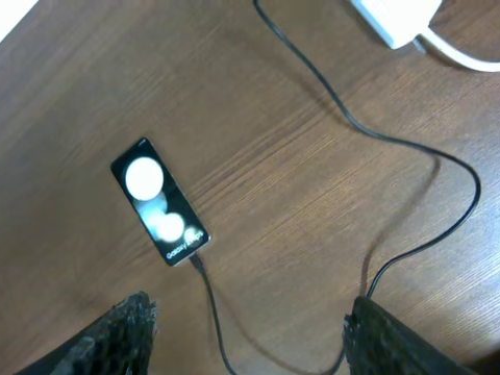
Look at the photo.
* **remaining TCP advance to the charger located at x=398, y=17:** 32.6 centimetres.
* **the phone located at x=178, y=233 separation from fingertips:** 35.5 centimetres.
* **sideways alignment to the charger located at x=398, y=17:** Right 15.1 centimetres.
* **Image-frame vertical shift to point the gripper at the charger located at x=398, y=17:** Up.
